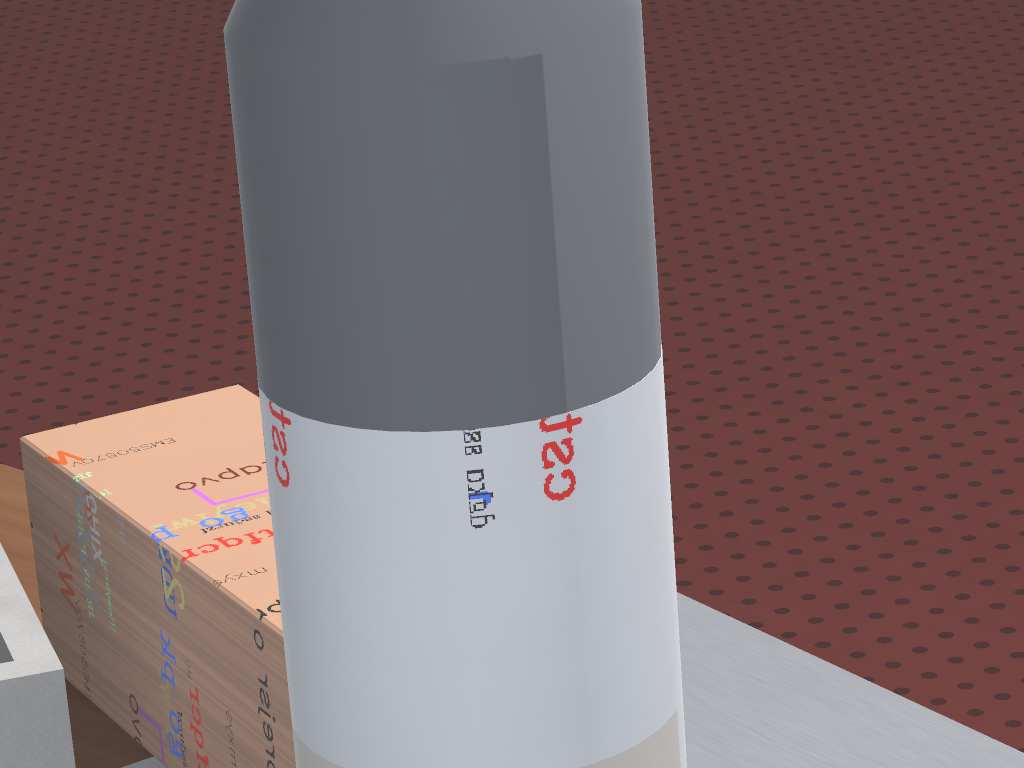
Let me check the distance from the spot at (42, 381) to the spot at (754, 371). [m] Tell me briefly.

Around 0.74 meters.

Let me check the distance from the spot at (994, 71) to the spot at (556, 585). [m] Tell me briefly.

Around 3.93 meters.

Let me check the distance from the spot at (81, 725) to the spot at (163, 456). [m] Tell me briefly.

Around 0.08 meters.

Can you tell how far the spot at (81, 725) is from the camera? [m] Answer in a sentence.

The spot at (81, 725) sits about 0.99 meters away.

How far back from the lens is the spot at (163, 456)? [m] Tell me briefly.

Close to 0.98 meters.

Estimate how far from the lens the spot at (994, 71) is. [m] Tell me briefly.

4.61 meters, roughly.

